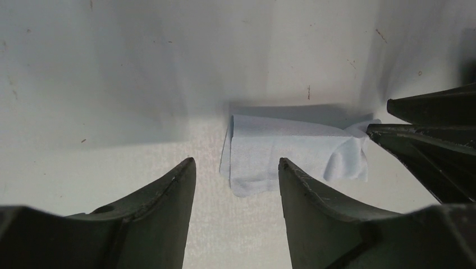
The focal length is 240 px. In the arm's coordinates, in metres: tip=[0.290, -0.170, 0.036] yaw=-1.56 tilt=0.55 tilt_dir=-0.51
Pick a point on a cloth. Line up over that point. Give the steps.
Cloth: at (324, 148)
Going straight down, the gripper lands at: (225, 144)
Offset right in the picture ≈ 0.086 m
Offset up in the picture ≈ -0.016 m
Picture right, in the arm's axes = (cos(yaw), sin(yaw)) = (cos(-1.56), sin(-1.56)) = (0.011, -1.000)
Picture up, in the arm's axes = (-sin(yaw), cos(yaw)) = (1.000, 0.011)
Move = offset right × picture right + offset up × picture up = 0.086 × (0.011, -1.000) + (-0.016) × (1.000, 0.011) = (-0.015, -0.086) m
New position = tip + move = (0.290, -0.170) + (-0.015, -0.086) = (0.275, -0.256) m
Length of the move = √((-0.015)² + (-0.086)²) = 0.087 m
Lined up before the move (within 0.02 m)? 0.087 ≥ 0.02, so no
